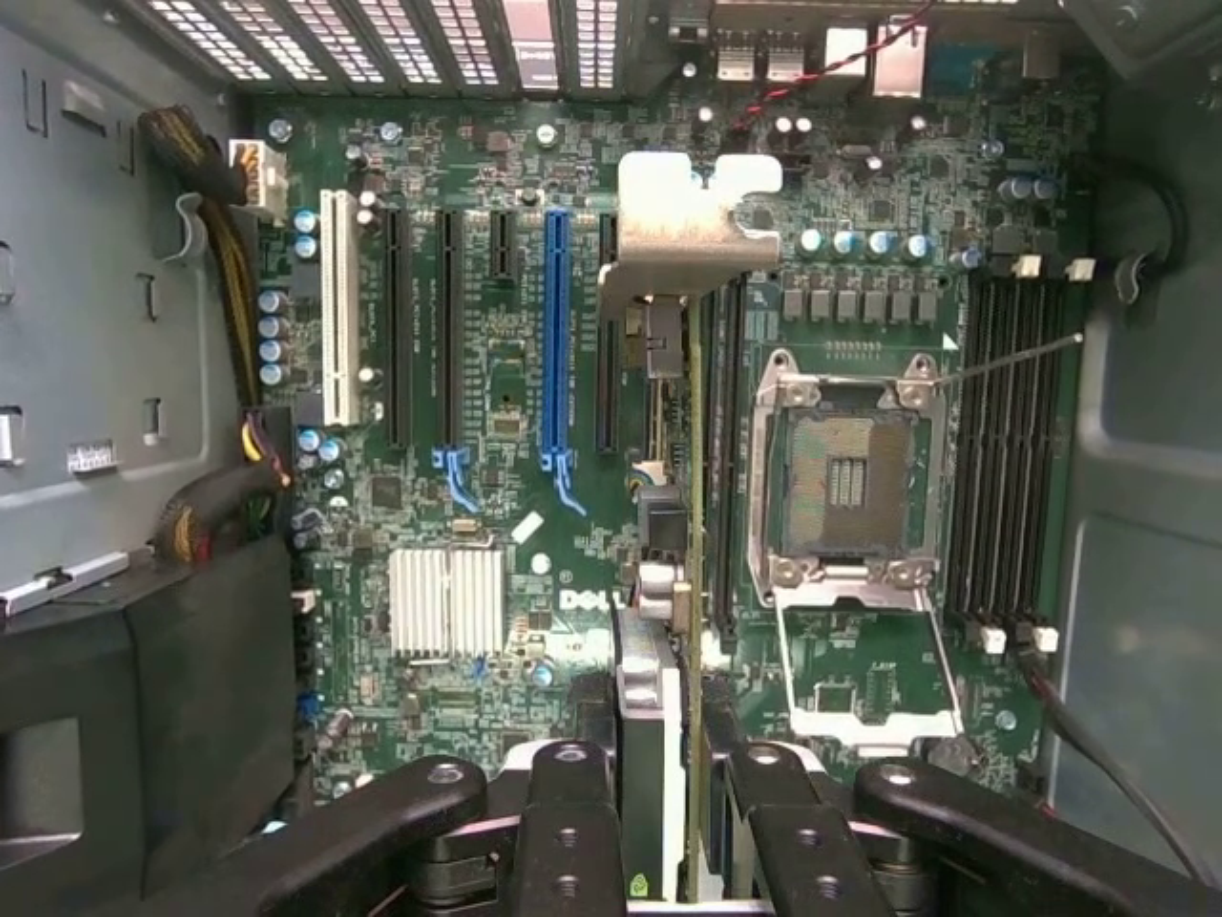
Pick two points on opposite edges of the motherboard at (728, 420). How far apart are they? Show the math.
Real size ~ 30.7 cm
Edges: (298, 428), (1071, 415)
Size in pixels = sqrt((1071 - 298)**2 + (428 - 415)**2) = 773 px
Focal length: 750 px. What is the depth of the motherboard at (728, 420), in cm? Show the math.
Distance from the camera = focal length * real size / size in pixels = 750 * 30.7 / 773 = 29.8 cm
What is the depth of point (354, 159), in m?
0.281
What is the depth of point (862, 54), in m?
0.241
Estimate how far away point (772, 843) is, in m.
0.084
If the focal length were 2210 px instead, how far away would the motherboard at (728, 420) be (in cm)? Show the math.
Distance from the camera = focal length * real size / size in pixels = 2210 * 30.7 / 773 = 87.8 cm
